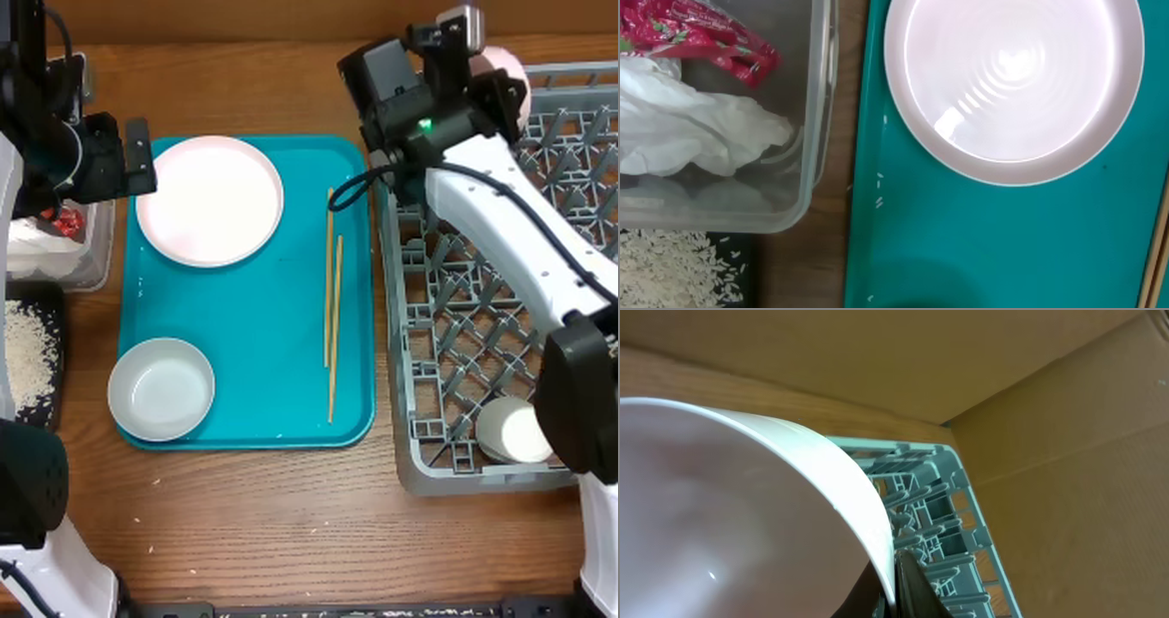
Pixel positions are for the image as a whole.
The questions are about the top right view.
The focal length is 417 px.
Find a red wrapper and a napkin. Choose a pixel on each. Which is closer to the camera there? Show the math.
Red wrapper: at (663, 17), depth ~ 21.5 cm
Napkin: at (663, 121), depth ~ 24.2 cm
Depths: 21.5 < 24.2
Answer: red wrapper
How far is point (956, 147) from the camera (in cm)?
30.4
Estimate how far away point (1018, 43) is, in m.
0.301
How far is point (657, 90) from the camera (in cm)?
23.6
